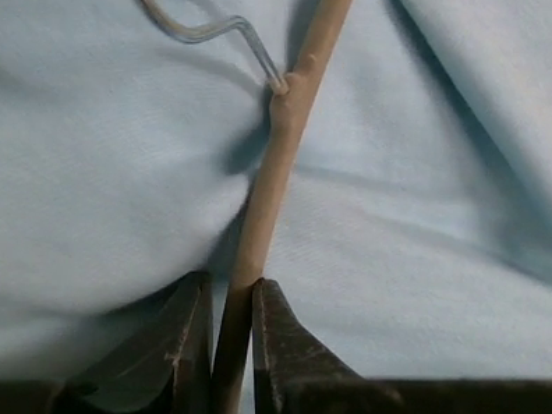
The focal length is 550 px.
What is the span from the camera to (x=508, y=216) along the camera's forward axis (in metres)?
0.206

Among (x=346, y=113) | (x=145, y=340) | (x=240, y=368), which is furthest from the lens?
(x=346, y=113)

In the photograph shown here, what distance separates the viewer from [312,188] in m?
0.170

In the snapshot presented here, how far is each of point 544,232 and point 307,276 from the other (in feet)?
0.321

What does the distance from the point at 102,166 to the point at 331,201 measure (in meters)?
0.075

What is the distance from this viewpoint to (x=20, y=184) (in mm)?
114

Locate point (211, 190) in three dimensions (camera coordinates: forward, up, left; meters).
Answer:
(0.146, 0.004, 0.017)

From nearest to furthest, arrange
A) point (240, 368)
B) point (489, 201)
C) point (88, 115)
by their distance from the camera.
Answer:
1. point (88, 115)
2. point (240, 368)
3. point (489, 201)

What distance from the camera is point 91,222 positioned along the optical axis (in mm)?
125

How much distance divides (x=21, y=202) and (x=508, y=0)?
0.556 feet

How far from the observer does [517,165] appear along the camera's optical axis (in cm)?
19.7

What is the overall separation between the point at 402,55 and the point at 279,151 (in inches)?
2.32

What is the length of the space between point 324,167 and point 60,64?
0.279 feet

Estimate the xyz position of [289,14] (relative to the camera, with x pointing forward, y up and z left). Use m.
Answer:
(0.159, 0.055, -0.004)

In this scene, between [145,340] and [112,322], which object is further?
[112,322]

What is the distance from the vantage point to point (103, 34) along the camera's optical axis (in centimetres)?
12.3

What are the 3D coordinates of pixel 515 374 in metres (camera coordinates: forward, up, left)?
(0.214, -0.066, -0.094)

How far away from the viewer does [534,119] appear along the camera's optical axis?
0.642ft

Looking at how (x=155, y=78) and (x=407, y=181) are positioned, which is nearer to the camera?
(x=155, y=78)

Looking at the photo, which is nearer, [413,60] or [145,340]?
[145,340]

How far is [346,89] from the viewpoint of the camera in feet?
0.569

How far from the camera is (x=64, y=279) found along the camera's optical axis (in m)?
0.121

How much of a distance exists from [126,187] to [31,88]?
0.098ft
